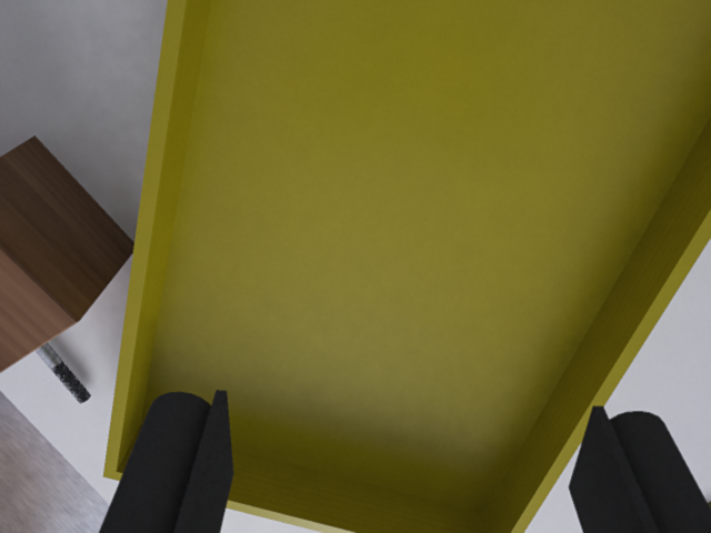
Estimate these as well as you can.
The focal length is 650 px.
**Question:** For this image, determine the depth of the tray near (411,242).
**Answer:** approx. 23.7 cm

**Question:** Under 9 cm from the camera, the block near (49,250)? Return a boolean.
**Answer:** false

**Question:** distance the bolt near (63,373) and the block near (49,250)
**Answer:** approx. 8.6 cm

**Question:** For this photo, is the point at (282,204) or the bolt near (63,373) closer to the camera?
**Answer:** the point at (282,204)

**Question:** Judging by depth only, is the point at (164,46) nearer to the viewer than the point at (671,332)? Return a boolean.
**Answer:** true

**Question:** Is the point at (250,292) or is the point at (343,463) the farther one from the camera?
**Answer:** the point at (343,463)

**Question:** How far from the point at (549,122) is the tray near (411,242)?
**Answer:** approx. 6.2 cm

